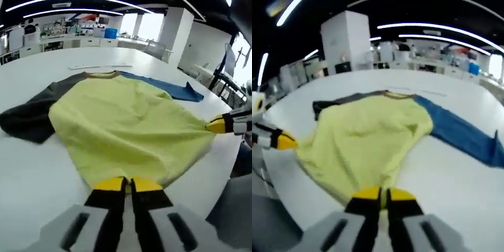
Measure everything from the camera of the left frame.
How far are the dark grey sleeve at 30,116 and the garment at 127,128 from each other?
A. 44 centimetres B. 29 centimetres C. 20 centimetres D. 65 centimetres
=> C.
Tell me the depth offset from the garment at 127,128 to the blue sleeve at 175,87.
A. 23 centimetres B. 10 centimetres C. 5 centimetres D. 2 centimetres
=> A.
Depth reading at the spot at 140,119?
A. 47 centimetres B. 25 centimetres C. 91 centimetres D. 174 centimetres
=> B.
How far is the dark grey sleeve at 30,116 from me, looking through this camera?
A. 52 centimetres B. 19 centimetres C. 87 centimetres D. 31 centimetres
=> B.
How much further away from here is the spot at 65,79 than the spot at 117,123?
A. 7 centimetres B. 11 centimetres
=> B.
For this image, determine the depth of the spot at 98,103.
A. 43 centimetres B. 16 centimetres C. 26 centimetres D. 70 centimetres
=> C.
